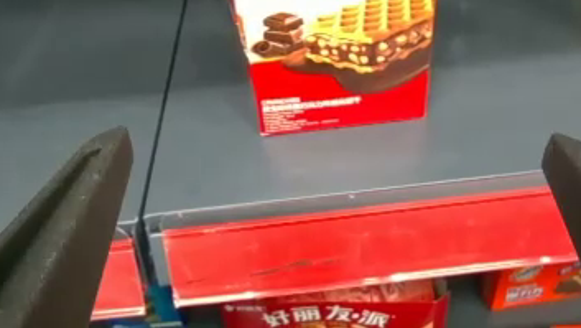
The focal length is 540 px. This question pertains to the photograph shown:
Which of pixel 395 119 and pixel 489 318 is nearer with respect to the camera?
pixel 395 119

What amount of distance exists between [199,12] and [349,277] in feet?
0.92

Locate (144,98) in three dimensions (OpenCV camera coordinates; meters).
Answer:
(-0.097, -0.044, 0.358)

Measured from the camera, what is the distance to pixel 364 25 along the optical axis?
28.0cm

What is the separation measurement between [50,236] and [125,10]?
1.364 ft

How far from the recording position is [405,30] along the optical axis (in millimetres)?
287

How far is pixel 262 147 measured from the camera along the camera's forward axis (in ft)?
1.01

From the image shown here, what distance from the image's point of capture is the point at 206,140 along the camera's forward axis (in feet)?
1.03

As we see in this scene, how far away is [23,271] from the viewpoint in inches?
3.24

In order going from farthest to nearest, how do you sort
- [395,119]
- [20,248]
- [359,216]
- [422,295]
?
[422,295]
[395,119]
[359,216]
[20,248]

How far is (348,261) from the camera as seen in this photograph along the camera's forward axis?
0.877 ft

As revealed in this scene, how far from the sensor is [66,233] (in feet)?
0.29

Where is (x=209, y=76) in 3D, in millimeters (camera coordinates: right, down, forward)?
(-55, -60, 371)

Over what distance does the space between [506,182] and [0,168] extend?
0.918ft

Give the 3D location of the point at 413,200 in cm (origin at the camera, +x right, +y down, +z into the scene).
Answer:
(6.3, 1.8, 27.3)

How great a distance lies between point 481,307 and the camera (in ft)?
2.16

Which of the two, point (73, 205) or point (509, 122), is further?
point (509, 122)

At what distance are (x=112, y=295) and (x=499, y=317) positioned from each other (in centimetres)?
52.8

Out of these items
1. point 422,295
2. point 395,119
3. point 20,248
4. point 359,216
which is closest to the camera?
point 20,248

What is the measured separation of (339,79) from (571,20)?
0.21m

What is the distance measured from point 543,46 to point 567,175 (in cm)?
28.6

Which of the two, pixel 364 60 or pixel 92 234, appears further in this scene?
pixel 364 60

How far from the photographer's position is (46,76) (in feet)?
1.28
